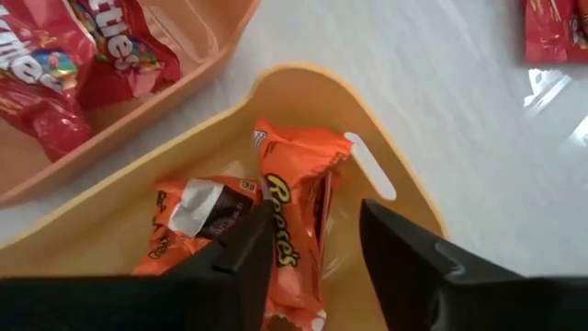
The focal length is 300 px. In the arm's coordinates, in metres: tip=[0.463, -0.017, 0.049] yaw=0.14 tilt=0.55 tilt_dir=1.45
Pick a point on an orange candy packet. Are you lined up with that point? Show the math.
Orange candy packet: at (293, 199)
Going straight down, the gripper lands at: (297, 216)
Offset right in the picture ≈ -0.011 m
Offset up in the picture ≈ 0.006 m
Picture right, in the arm's axes = (cos(yaw), sin(yaw)) = (cos(0.14), sin(0.14)) = (0.990, 0.140)
Picture up, in the arm's axes = (-sin(yaw), cos(yaw)) = (-0.140, 0.990)
Move = offset right × picture right + offset up × picture up = -0.011 × (0.990, 0.140) + 0.006 × (-0.140, 0.990) = (-0.012, 0.004) m
Target = tip + move = (0.463, -0.017) + (-0.012, 0.004) = (0.451, -0.013) m
Length of the move = √((-0.012)² + 0.004²) = 0.013 m
Lined up (within 0.02 m)? 0.013 < 0.02, so yes
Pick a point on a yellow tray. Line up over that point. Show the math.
Yellow tray: at (303, 74)
Going straight down, the gripper lands at: (297, 216)
Offset right in the picture ≈ -0.008 m
Offset up in the picture ≈ 0.051 m
Picture right, in the arm's axes = (cos(yaw), sin(yaw)) = (cos(0.14), sin(0.14)) = (0.990, 0.140)
Picture up, in the arm's axes = (-sin(yaw), cos(yaw)) = (-0.140, 0.990)
Move = offset right × picture right + offset up × picture up = -0.008 × (0.990, 0.140) + 0.051 × (-0.140, 0.990) = (-0.015, 0.049) m
Target = tip + move = (0.463, -0.017) + (-0.015, 0.049) = (0.448, 0.032) m
Length of the move = √((-0.015)² + 0.049²) = 0.051 m
Already lined up (within 0.02 m)? 0.051 ≥ 0.02, so no
